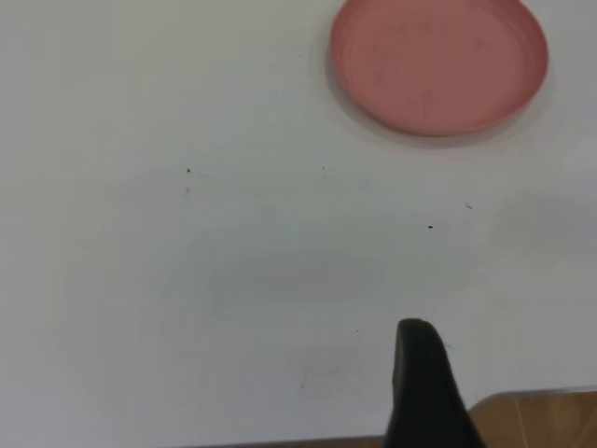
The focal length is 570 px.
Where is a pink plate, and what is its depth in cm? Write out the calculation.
Position in the image: (434, 67)
Opposite edges: (335, 67), (547, 67)
Size in pixels = 547 - 335 = 212 px
Physical size: about 19.0 cm
Distance = focal length * physical size / size in pixels = 570 * 19.0 / 212 = 51.1 cm
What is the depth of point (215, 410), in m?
0.406
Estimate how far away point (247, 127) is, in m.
0.510
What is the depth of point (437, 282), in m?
0.446
